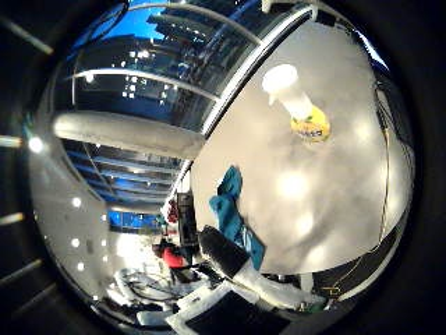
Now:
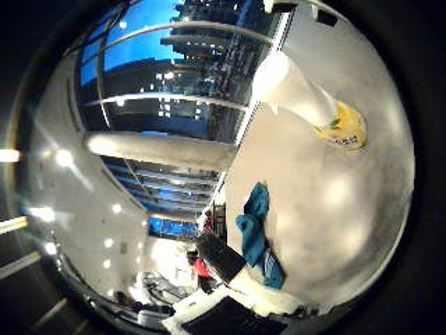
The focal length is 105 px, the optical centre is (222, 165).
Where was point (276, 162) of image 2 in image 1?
[248, 149]
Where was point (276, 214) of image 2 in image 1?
[249, 193]
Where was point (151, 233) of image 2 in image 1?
[112, 228]
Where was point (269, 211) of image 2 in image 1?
[242, 191]
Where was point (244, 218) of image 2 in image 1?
[219, 198]
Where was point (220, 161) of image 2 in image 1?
[186, 148]
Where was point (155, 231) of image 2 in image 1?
[116, 225]
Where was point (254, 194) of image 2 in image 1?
[227, 176]
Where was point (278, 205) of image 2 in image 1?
[250, 186]
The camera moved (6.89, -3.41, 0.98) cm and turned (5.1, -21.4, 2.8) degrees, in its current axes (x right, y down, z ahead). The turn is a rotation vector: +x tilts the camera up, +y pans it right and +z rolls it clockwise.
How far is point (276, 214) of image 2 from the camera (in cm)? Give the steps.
In image 1: (249, 193)
Lens distortion: too large to triangulate
Depth ≈ 34.8 cm
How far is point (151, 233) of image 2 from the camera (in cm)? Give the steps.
In image 1: (112, 228)
Lens distortion: too large to triangulate
Depth ≈ 471.1 cm
